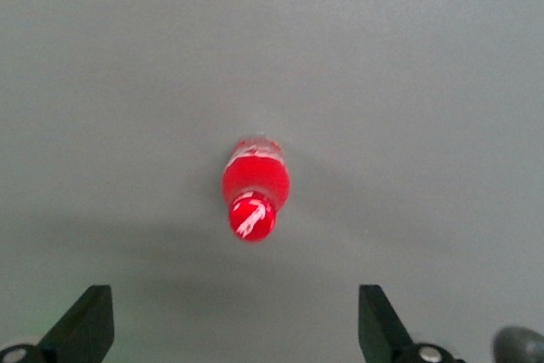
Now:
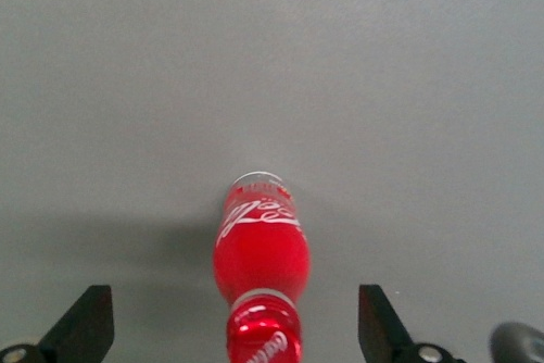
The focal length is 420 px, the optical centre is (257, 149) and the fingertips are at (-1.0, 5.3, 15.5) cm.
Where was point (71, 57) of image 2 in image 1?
[114, 41]
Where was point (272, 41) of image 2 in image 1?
[269, 31]
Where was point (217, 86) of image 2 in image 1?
[226, 65]
